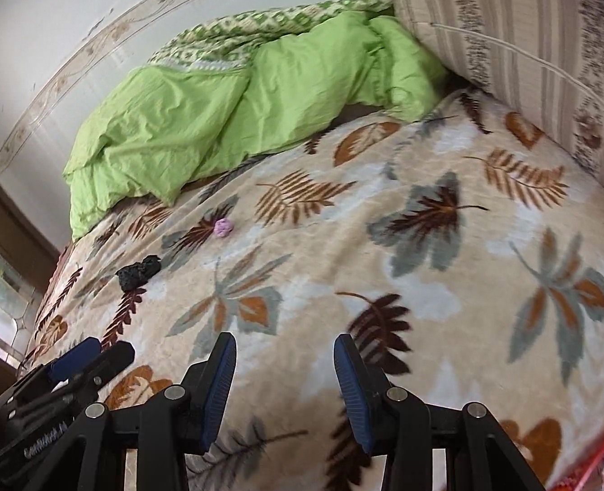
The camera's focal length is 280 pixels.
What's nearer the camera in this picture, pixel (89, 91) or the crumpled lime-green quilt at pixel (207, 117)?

The crumpled lime-green quilt at pixel (207, 117).

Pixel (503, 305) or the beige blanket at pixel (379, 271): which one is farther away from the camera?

The beige blanket at pixel (379, 271).

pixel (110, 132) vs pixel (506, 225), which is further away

Pixel (110, 132).

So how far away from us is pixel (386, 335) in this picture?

About 223 mm.

